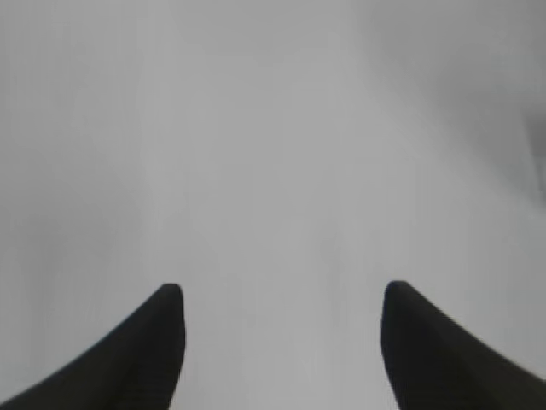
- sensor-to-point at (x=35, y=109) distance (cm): 36.7
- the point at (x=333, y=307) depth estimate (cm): 30.3
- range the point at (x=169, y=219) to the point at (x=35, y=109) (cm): 15.9
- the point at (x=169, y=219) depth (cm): 33.1
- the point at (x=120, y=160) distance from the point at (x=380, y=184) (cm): 21.0
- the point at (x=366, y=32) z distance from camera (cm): 34.9
